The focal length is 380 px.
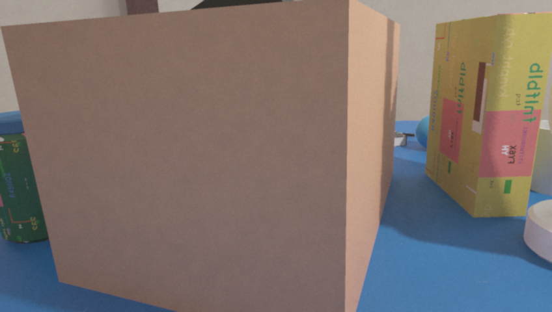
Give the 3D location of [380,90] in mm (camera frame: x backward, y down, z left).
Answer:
(-348, -61, -96)

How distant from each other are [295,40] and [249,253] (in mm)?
142

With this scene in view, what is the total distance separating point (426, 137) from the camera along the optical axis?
680 mm

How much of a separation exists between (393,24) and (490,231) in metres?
0.25

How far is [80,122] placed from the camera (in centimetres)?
27.9

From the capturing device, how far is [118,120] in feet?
0.87

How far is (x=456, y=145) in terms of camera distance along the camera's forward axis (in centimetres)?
46.9

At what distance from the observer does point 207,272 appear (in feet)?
0.90

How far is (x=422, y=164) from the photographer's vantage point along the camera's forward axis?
62.4 centimetres

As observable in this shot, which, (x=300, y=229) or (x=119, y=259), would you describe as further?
(x=119, y=259)

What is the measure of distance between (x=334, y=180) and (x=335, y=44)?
7.6cm

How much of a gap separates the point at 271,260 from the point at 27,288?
23.9 cm

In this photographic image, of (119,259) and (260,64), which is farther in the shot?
(119,259)

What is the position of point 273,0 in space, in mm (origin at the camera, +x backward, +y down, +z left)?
(-341, -141, 2)

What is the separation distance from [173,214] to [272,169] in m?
0.09

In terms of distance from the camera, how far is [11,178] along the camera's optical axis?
15.26 inches

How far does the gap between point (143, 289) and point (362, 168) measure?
199 millimetres

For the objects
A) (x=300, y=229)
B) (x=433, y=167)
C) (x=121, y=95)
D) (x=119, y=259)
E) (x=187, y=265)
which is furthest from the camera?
(x=433, y=167)

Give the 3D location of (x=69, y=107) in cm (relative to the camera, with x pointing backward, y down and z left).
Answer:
(-27.9, -3.6, 15.3)

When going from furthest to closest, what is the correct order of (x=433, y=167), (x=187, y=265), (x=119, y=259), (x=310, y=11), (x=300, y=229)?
(x=433, y=167), (x=119, y=259), (x=187, y=265), (x=300, y=229), (x=310, y=11)

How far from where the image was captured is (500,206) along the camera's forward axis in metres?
0.43

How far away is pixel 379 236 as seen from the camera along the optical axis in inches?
15.67

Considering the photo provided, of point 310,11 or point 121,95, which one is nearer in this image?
point 310,11
